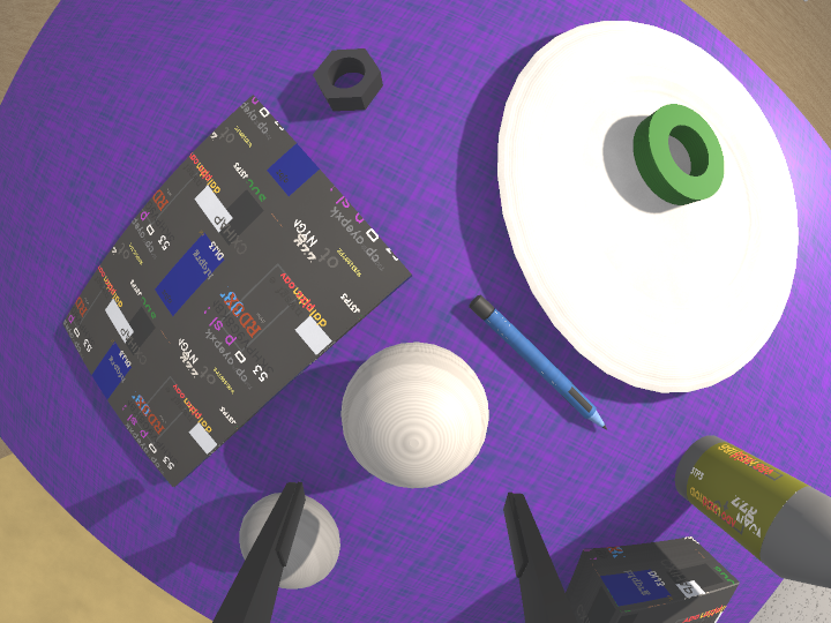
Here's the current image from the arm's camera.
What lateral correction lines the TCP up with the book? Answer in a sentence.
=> I need to move sideways to line up with the book, and the move is 0.093 m left.
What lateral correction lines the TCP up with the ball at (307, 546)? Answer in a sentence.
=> I need to move sideways to line up with the ball at (307, 546), and the move is 0.050 m left.
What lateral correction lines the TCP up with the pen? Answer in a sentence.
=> I need to move sideways to line up with the pen, and the move is 0.065 m right.
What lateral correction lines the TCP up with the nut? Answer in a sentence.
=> I need to move sideways to line up with the nut, and the move is 0.038 m left.
